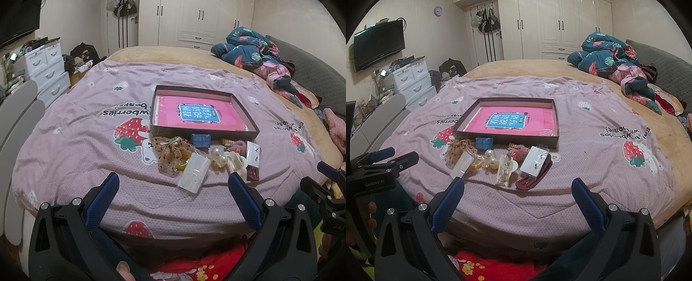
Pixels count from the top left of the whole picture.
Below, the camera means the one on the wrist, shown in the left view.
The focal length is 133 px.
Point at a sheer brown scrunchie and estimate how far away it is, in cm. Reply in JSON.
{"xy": [170, 153], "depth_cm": 25.1}
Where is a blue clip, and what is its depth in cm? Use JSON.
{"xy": [200, 140], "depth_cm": 29.2}
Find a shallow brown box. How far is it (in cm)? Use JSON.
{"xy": [244, 114], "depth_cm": 40.5}
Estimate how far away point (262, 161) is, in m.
0.29
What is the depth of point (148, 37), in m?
2.04
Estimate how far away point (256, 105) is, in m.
0.49
